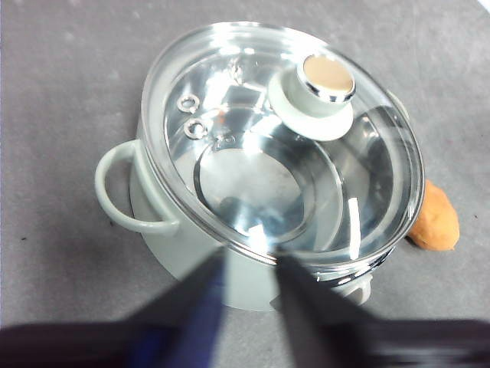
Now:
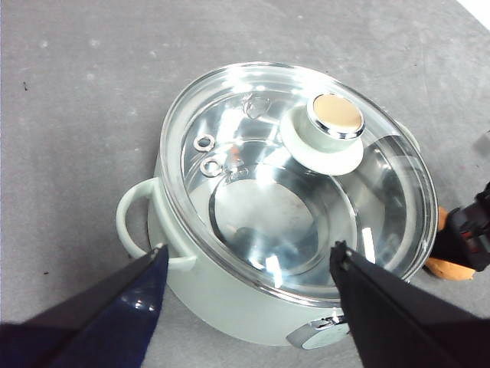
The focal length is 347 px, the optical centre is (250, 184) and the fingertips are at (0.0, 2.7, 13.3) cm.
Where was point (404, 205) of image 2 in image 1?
[391, 175]
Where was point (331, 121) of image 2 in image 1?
[322, 84]
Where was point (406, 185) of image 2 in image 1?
[394, 154]
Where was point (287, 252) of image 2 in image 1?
[274, 221]
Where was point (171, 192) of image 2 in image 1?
[153, 154]
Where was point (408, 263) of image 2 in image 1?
[393, 230]
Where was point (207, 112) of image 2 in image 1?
[192, 73]
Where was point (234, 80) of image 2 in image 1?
[221, 40]
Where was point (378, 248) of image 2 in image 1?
[363, 216]
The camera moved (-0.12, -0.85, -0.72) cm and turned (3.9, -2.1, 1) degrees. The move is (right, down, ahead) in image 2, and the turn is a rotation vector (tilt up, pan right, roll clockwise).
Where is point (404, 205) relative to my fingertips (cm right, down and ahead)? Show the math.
In image 1: (391, 175)
Lens distortion: small
With the camera's turn undone = (391, 175) rotated by (-3.9, 2.1, -1) degrees = (406, 196)
Shift in y = 196 - 205 = -9 px, too small to triangulate
Estimated depth ~ 31.8 cm
Right of the camera = (x - centre x) * depth / focal length = (404 - 250) * 31.8 / 347 = 14.1 cm
Down from the camera = (y - centre y) * depth / focal length = (205 - 184) * 31.8 / 347 = 1.9 cm
Offset = (right, down, depth) - fingertips = (14.1, 1.9, 31.8) - (0.0, 2.7, 13.3) = (14.1, -0.8, 18.5) cm
Between the fingers? no
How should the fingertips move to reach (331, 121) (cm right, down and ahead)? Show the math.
In image 1: (322, 84)
Lens distortion: small
With the camera's turn undone = (322, 84) rotated by (-3.9, 2.1, -1) degrees = (332, 107)
Shift in y = 107 - 121 = -14 px
Pixels from centre = 107 - 184 = -77 px
Depth = (focal length * move down - pixels from centre * move ahead) / shift = (347 * (-0.85) - (-77) * (-0.72)) / (-14) = (-294.95 - 55.44) / (-14) = -350.39 / (-14) = 25.0 cm
Right of the camera = (x - centre x) * depth / focal length = (331 - 250) * 25.0 / 347 = 5.8 cm
Down from the camera = (y - centre y) * depth / focal length = (121 - 184) * 25.0 / 347 = -4.5 cm
Offset = (right, down, depth) - fingertips = (5.8, -4.5, 25.0) - (0.0, 2.7, 13.3) = (5.8, -7.2, 11.7) cm
Between the fingers? no
